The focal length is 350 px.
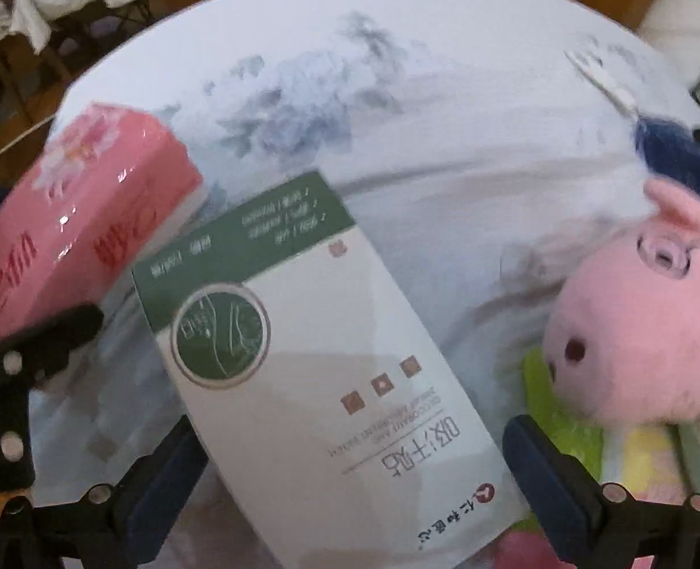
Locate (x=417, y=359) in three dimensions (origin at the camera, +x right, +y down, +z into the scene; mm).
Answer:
(19, 21, 98)

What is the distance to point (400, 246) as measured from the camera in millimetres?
148

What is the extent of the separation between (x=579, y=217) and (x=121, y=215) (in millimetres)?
214

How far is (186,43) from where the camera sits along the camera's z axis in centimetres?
21.6

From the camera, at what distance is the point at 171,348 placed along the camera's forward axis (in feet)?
0.31

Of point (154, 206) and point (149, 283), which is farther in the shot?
point (154, 206)

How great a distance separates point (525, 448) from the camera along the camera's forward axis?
0.273 ft

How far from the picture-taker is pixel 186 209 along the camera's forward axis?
139mm

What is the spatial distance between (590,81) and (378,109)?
21.4 centimetres

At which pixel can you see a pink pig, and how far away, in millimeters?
(657, 324), 73 millimeters

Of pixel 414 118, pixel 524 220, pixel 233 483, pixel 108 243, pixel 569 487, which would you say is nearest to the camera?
pixel 569 487

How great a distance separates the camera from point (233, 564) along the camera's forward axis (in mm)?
99

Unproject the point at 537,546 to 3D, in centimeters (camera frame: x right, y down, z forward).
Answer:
(6.6, 9.0, 8.6)

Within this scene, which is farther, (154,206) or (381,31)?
(381,31)

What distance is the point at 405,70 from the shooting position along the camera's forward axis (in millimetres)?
197

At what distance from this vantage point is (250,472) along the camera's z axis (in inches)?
3.33

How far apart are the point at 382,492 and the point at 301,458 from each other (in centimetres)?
2.4
